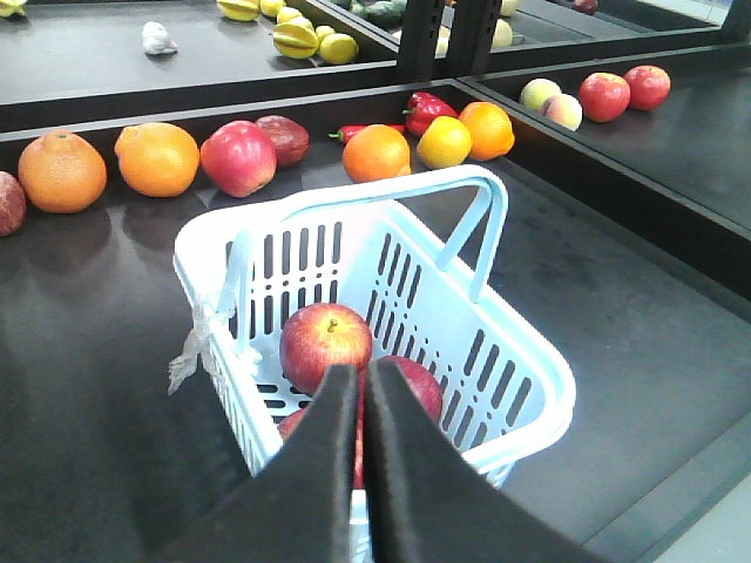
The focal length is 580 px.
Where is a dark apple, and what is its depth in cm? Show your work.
Position in the image: (603, 90)
Edges: (604, 72), (604, 122)
Apparent size = 122 − 72 = 50 px
Real size ≈ 9.8 cm
Distance from the camera = focal length × real size ÷ apparent size = 580 × 9.8 ÷ 50 = 113.7 cm
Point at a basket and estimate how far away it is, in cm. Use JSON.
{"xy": [512, 378], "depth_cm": 39.3}
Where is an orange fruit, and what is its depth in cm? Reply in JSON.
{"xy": [61, 169], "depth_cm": 64.0}
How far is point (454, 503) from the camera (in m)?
0.07
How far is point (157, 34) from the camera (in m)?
1.11
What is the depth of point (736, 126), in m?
1.21
